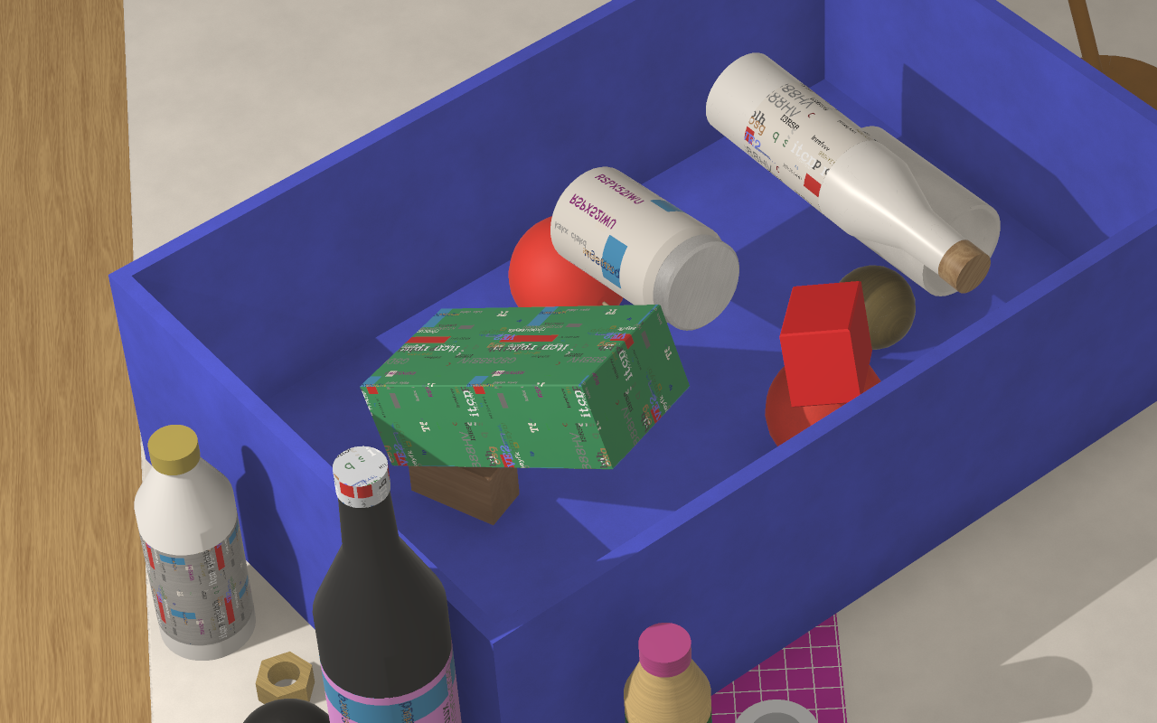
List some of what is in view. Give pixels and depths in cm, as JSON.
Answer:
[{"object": "nut", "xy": [281, 671], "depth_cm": 213.9}, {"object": "jar", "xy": [644, 248], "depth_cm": 218.6}]

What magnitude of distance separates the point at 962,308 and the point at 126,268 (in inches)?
22.60

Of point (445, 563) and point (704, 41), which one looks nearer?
point (445, 563)

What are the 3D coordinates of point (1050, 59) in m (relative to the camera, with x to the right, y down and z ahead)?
(0.312, -0.200, 2.271)

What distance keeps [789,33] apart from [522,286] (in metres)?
0.31

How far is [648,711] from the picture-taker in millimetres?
1972

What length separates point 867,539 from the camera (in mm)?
2132

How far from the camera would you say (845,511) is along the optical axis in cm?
209.7

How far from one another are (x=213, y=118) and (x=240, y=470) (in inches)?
18.27

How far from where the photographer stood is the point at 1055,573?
217.4 centimetres

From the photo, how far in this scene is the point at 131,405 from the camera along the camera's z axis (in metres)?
3.38

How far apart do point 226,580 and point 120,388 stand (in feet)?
4.29

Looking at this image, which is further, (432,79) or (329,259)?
(432,79)

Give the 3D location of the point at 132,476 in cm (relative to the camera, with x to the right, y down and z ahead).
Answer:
(-43.1, 11.1, 331.4)

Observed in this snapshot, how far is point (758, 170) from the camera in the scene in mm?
2449

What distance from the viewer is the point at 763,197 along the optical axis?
2.43 metres

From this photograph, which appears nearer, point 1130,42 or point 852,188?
point 852,188

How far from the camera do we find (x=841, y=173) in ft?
7.32
